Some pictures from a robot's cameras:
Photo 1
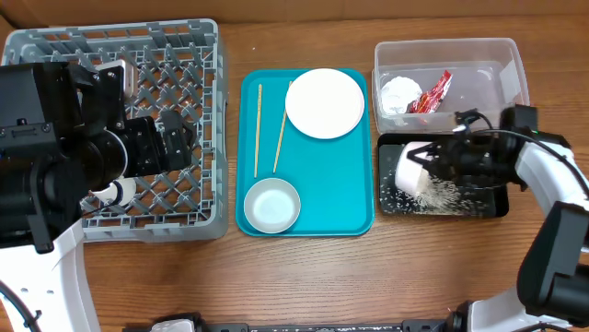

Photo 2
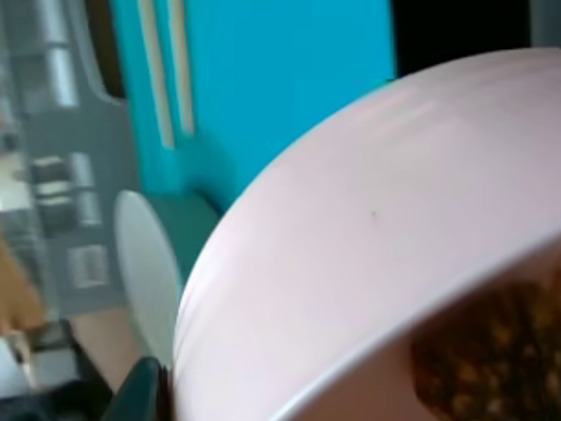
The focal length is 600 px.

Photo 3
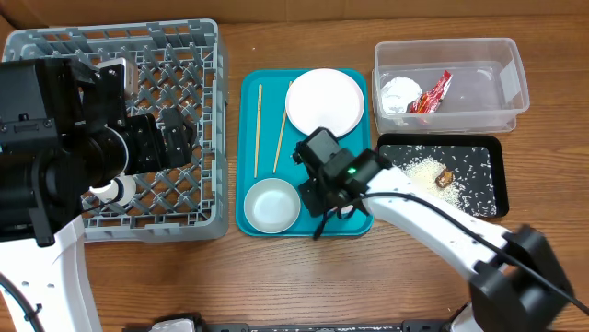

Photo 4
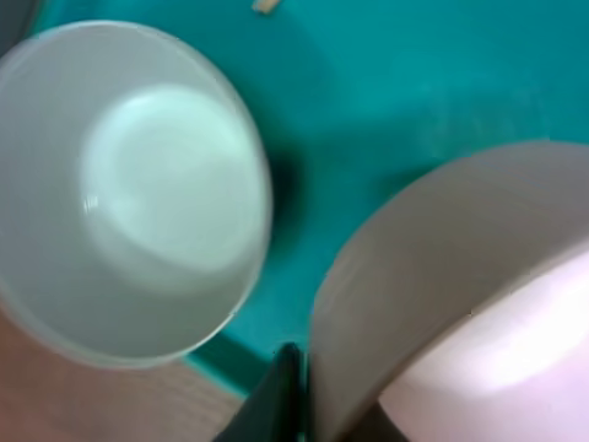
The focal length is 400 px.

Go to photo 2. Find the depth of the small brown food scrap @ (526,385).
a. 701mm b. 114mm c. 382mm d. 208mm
b. 114mm

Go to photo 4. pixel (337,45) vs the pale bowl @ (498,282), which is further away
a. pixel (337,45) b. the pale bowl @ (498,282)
a. pixel (337,45)

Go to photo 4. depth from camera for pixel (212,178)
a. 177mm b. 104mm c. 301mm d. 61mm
a. 177mm

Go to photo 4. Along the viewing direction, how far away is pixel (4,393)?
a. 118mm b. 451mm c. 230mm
c. 230mm

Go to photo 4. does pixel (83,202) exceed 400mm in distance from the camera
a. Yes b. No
b. No

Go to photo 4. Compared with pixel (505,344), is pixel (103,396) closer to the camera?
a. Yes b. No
b. No

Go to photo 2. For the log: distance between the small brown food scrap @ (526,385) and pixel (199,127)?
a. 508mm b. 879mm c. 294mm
c. 294mm

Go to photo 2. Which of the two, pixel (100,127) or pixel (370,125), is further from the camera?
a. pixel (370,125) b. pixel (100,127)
b. pixel (100,127)

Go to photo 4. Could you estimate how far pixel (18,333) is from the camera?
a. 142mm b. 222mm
b. 222mm

